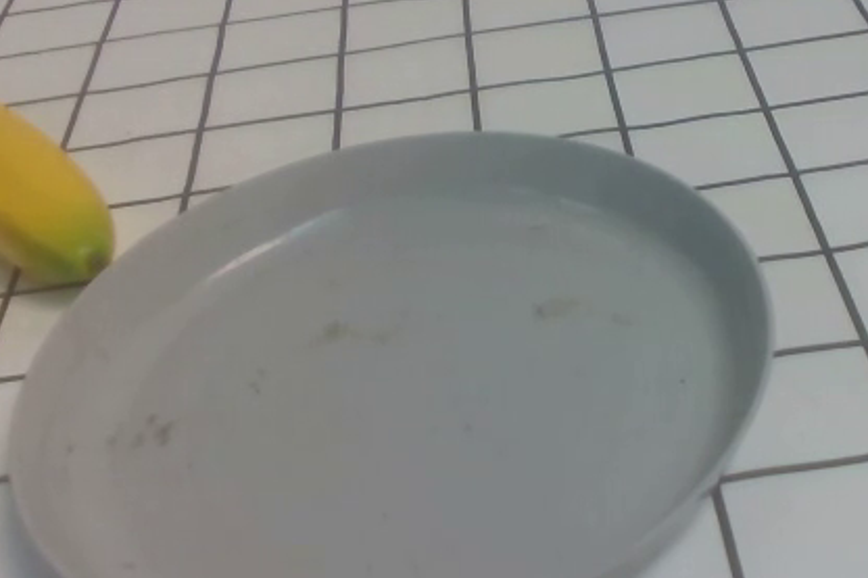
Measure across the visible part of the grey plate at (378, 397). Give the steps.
Physical size ≈ 18.9 cm
Edges: (10, 484), (768, 327)
Size in the image = √((768 − 10)² + (484 − 327)²) = 774 px
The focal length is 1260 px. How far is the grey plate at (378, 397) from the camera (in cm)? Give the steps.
Distance from the camera = focal length × physical size / size in the image = 1260 × 18.9 / 774 = 30.8 cm
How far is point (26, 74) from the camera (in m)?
0.505
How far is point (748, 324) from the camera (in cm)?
33.4
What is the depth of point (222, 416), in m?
0.339
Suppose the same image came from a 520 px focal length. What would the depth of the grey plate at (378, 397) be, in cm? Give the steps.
Distance from the camera = focal length × physical size / size in the image = 520 × 18.9 / 774 = 12.7 cm
